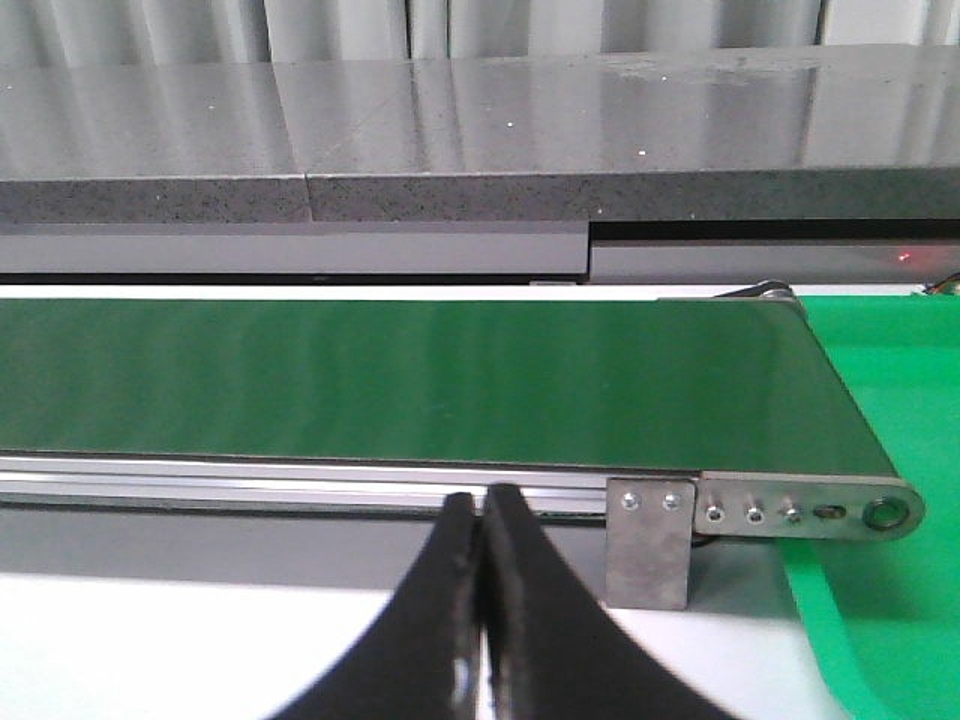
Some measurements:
How far up or down in the gripper frame must the TCP shift to be aligned with the green tray @ (878, 603)? Round it.
0.14 m down.
How far must I translate sideways so my jaws align with the green tray @ (878, 603)? Round it.
0.16 m to the right.
find the forward offset of the green tray @ (878, 603) from the fingertips along the tool axis
Round it.
0.16 m.
